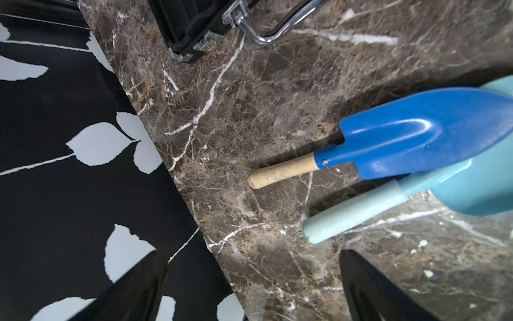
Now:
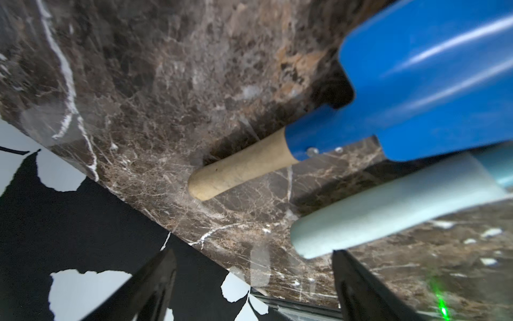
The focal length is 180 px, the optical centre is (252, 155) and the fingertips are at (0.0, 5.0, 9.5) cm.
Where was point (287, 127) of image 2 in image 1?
[314, 151]
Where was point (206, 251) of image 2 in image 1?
[221, 256]
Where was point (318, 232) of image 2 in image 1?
[321, 219]
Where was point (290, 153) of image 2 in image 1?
[315, 162]
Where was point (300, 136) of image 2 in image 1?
[320, 155]
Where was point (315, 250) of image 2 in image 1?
[317, 233]
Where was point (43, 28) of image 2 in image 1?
[213, 85]
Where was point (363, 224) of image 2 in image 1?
[346, 212]
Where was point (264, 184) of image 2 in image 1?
[293, 188]
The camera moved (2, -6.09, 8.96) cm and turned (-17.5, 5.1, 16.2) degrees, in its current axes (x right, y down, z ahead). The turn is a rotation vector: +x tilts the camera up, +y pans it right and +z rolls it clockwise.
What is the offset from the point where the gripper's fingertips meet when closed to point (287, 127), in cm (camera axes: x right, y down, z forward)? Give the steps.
Same point in image 1: (314, 151)
Lens distortion: small
Without the rotation = (314, 151) rotated by (17.5, -5.1, -16.2) degrees = (289, 79)
Disparity in y = 79 − 127 = -48 px
Pixels from centre = 79 − 155 = -76 px
Depth = (focal length × move down − pixels from centre × move ahead) ÷ disparity = (180 × (-6.09) − (-76) × 8.96) ÷ (-48) = (-1096.2 − (-680.96)) ÷ (-48) = -415.24 ÷ (-48) = 8.7 cm
Right of the camera = (x − centre x) × depth ÷ focal length = (287 − 252) × 8.7 ÷ 180 = 1.7 cm
Down from the camera = (y − centre y) × depth ÷ focal length = (127 − 155) × 8.7 ÷ 180 = -1.4 cm
From the fingertips = (right, down, depth) − fingertips = (1.7, -1.4, 8.7) − (0.0, 5.0, 9.5) = (1.7, -6.4, -0.8) cm
Would closing now pinch that exact spot? no
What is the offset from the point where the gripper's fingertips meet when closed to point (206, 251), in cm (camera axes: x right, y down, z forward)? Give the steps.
Same point in image 1: (221, 256)
Lens distortion: small
Without the rotation = (221, 256) rotated by (17.5, -5.1, -16.2) degrees = (228, 200)
Disparity in y = 200 − 251 = -51 px
Pixels from centre = 200 − 155 = 45 px
Depth = (focal length × move down − pixels from centre × move ahead) ÷ disparity = (180 × (-6.09) − 45 × 8.96) ÷ (-51) = (-1096.2 − 403.2) ÷ (-51) = -1499.4 ÷ (-51) = 29.4 cm
Right of the camera ≈ -7.5 cm
Down from the camera ≈ 14.7 cm
From the fingertips = (right, down, depth) − fingertips = (-7.5, 14.7, 29.4) − (0.0, 5.0, 9.5) = (-7.5, 9.7, 19.9) cm
Would closing now pinch that exact spot? no
